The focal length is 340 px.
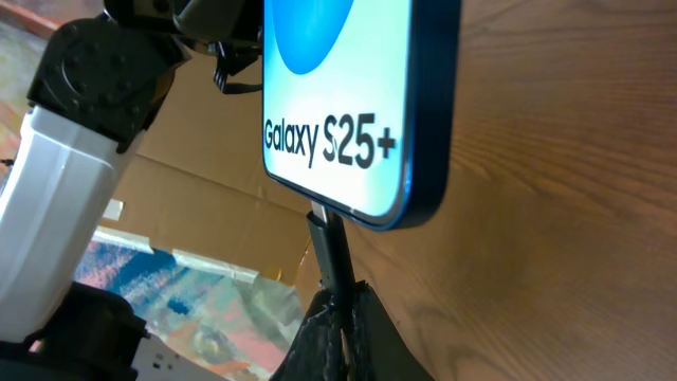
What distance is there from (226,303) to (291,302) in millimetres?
184

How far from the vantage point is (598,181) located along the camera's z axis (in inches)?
13.24

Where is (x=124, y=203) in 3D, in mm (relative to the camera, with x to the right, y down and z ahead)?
(-510, 35, 823)

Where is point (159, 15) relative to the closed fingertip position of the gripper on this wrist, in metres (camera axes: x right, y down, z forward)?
(-0.069, -0.103, 0.039)

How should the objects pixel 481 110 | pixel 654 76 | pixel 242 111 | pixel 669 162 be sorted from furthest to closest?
pixel 242 111, pixel 481 110, pixel 654 76, pixel 669 162

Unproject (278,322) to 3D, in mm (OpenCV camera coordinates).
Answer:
(-169, 398, 1025)

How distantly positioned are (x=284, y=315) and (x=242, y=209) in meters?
0.363

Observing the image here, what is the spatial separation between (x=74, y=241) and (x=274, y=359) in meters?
0.943

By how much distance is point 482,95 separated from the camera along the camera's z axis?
1.772 feet

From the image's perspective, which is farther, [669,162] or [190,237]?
[190,237]

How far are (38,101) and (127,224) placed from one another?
737 millimetres

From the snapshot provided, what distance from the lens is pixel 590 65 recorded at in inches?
15.36

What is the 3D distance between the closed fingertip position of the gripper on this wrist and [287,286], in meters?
0.954

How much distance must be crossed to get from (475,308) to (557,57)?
33.4cm

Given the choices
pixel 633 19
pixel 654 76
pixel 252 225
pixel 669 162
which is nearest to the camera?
pixel 669 162

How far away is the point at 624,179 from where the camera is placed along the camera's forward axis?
1.037ft

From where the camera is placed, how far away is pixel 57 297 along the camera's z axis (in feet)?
0.860

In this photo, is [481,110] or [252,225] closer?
[481,110]

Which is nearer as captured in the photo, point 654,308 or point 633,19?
point 654,308

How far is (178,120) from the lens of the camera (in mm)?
804

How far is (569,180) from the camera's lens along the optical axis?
36.3 centimetres

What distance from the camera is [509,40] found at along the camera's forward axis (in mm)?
532

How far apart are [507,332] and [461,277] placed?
92 millimetres

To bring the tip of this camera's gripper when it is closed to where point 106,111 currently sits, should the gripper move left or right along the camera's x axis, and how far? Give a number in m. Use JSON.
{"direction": "left", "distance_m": 0.139}

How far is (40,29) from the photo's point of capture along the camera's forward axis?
76.3cm

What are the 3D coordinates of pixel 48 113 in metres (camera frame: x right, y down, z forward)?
(-0.170, -0.045, 0.201)

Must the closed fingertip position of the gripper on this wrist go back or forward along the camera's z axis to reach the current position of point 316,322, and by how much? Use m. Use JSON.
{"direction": "back", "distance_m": 0.021}
